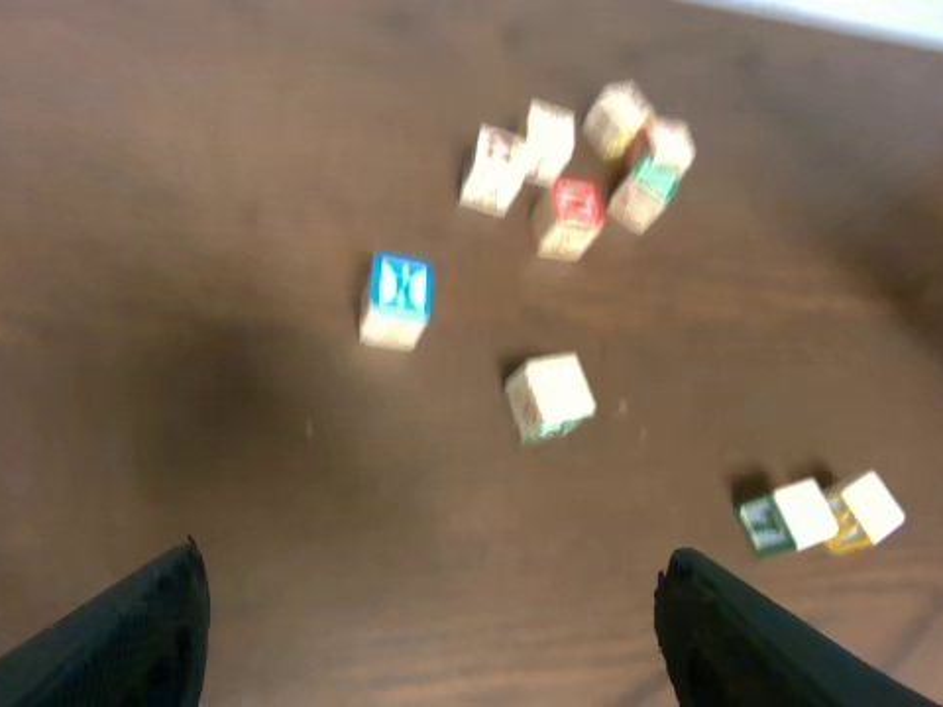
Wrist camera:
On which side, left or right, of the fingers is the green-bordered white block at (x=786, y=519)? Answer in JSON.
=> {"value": "right"}
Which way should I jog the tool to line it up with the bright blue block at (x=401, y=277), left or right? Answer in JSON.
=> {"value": "left"}
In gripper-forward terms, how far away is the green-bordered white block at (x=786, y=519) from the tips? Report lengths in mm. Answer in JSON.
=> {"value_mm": 178}
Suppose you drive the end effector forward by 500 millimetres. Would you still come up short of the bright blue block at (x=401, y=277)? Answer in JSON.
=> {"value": false}
